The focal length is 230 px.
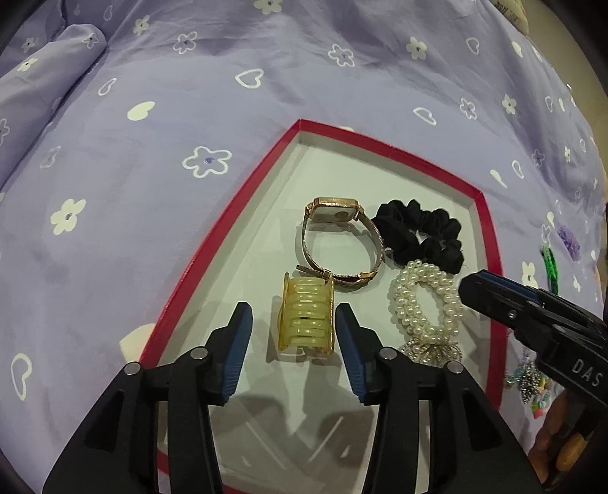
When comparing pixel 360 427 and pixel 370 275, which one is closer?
pixel 360 427

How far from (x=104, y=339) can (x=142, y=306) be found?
0.037 meters

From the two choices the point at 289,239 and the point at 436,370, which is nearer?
the point at 436,370

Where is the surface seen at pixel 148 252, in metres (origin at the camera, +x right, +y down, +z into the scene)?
(-0.098, 0.001, 0.137)

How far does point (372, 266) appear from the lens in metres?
0.158

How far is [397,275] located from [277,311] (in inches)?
3.44

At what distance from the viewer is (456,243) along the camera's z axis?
0.519 feet

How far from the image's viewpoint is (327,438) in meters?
0.099

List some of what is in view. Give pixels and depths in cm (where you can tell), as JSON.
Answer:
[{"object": "flowered bedspread", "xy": [190, 114], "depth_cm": 20.5}, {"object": "red-rimmed white tray", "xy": [266, 236], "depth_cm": 16.2}, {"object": "black scrunchie", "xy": [422, 236]}, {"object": "pearl bracelet", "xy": [426, 300]}, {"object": "rose-gold watch", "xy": [336, 211], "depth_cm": 16.1}]

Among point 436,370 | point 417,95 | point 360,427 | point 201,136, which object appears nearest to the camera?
point 436,370

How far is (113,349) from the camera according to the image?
0.102 meters

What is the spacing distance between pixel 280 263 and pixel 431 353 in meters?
0.118

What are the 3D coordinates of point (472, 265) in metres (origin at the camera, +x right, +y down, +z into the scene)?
(0.162, 0.014, 0.167)

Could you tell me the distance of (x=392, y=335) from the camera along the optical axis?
13.4 cm

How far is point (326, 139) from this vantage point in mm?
215

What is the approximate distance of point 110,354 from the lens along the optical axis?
0.100m

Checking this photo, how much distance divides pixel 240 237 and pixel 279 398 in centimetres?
10.6

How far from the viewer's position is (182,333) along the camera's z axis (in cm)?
11.7
